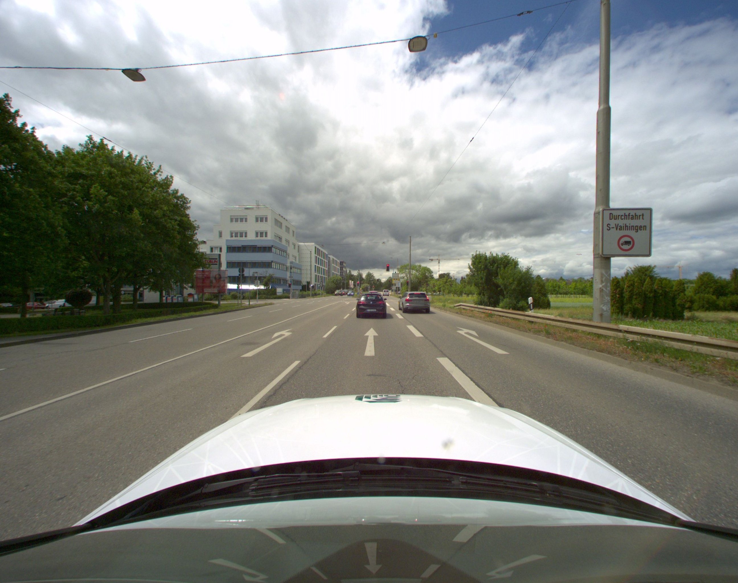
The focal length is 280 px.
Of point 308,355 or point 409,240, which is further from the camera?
point 409,240

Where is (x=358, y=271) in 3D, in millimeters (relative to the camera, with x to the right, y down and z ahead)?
(-3826, -4207, 64899)

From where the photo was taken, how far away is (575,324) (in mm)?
7822

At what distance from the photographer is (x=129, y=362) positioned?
6222 mm

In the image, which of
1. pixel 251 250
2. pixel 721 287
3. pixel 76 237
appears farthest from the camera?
pixel 251 250

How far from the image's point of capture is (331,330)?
1081 centimetres

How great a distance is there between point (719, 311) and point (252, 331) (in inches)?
1850

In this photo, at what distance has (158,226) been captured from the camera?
826 inches

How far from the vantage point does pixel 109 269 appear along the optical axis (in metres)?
19.5

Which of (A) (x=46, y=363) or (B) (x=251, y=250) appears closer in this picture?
(A) (x=46, y=363)

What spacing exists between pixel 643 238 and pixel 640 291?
25.9 m

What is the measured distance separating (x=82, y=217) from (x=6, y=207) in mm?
3827

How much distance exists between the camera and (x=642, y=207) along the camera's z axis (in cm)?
719

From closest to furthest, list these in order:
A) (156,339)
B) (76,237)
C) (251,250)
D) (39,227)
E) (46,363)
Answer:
(46,363)
(156,339)
(39,227)
(76,237)
(251,250)

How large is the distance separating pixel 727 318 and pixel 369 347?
120 ft

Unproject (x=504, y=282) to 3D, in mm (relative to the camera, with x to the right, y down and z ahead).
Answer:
(5749, -302, 12164)

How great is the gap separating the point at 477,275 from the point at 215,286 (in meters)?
32.8

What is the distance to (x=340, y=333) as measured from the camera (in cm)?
994

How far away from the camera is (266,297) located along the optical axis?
55329 millimetres

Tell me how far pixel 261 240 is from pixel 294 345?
6402 centimetres

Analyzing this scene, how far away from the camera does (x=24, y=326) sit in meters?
13.8

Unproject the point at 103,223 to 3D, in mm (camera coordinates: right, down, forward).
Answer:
(-16630, -4041, 16970)

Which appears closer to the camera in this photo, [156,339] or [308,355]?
[308,355]
